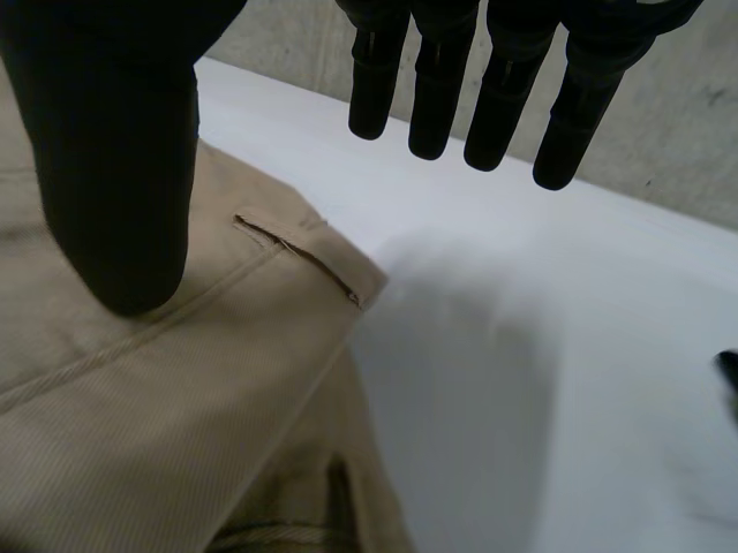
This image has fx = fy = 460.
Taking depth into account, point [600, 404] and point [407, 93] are forty-four centimetres apart.
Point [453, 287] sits twenty-four centimetres from the camera.
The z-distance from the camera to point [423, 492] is fourteen centimetres.
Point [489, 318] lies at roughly twenty-two centimetres from the camera.
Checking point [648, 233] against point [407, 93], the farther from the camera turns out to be point [407, 93].
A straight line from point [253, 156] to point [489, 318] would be twenty-two centimetres long.
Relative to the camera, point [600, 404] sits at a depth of eighteen centimetres.
